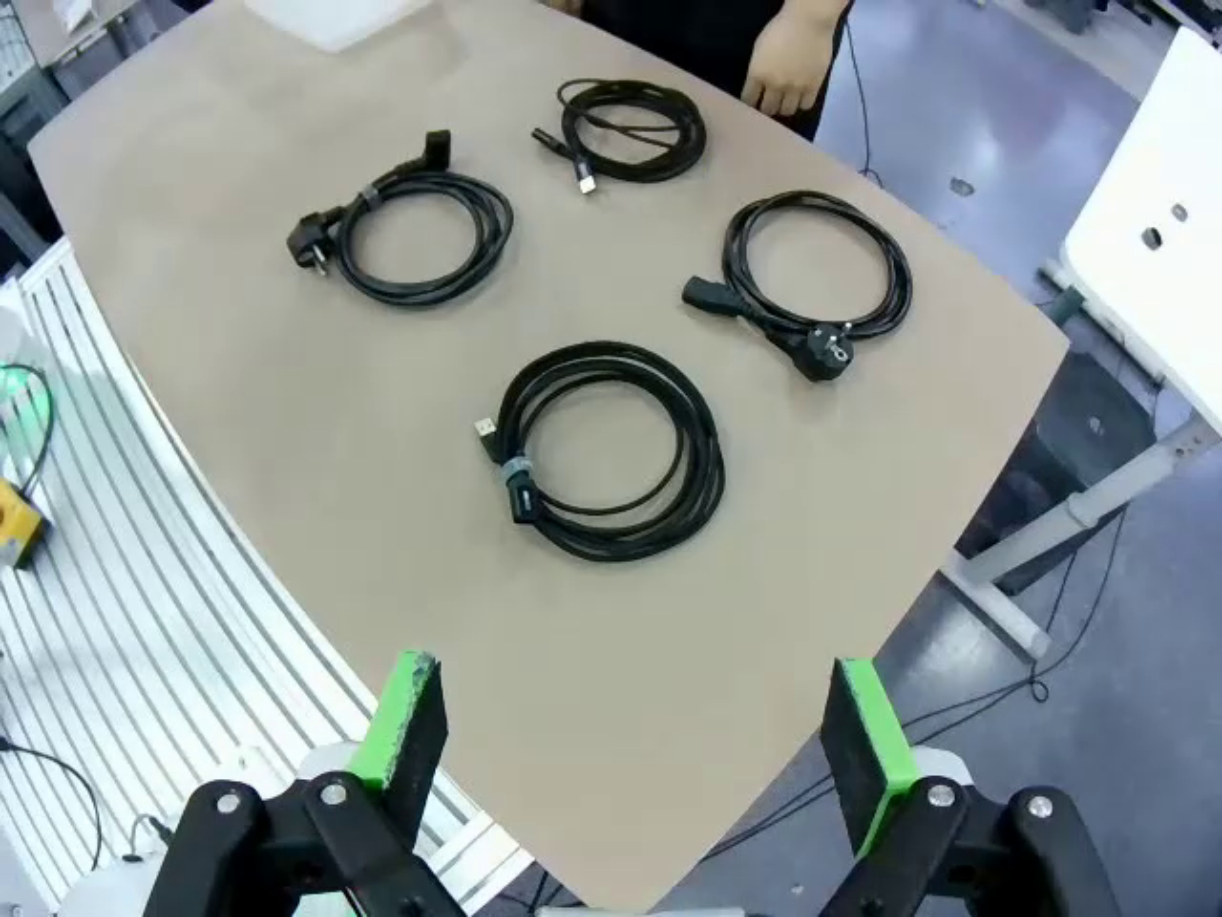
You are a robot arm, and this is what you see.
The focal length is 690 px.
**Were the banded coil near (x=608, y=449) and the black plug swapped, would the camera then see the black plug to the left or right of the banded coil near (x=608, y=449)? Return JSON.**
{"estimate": "right"}

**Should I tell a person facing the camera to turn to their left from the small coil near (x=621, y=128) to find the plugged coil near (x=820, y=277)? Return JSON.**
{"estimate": "yes"}

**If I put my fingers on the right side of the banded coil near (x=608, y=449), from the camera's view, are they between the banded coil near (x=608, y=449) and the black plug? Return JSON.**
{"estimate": "no"}

